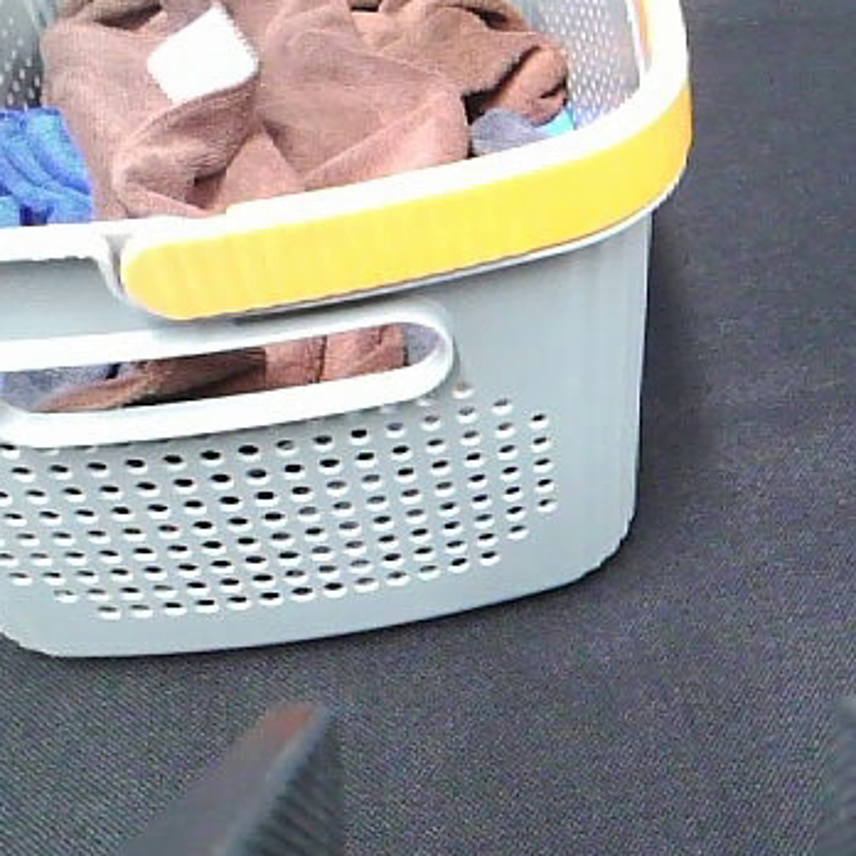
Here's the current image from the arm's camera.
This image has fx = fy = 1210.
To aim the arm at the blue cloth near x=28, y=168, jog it 20.8 cm left and 1.3 cm up.
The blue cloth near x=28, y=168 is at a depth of 47.7 cm.
